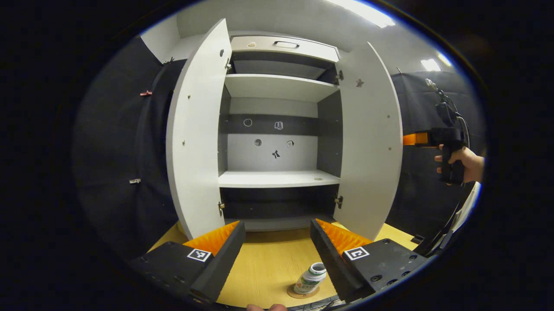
- Tell me the distance between the camera and point (254, 217). In mm, please. No need to be exact. Just the number.
= 537
- What is the depth value of the grey cabinet at (277, 177), in mm? No need to be exact. Just the number.
= 572
- With point (197, 179) as zero, what's the depth of point (322, 164), in mm? No need to be exact. Just the number.
= 436
- Compare the depth of point (242, 190) and point (238, 86). Which is farther?
= point (242, 190)
- Please determine whether point (212, 78) is closer to the camera than point (184, 226). Write 1 for yes and 0 for no.
= 0
- How far off is point (212, 78) from the grey cabinet at (277, 177), in mm? No need to be exact. Just the number.
= 477
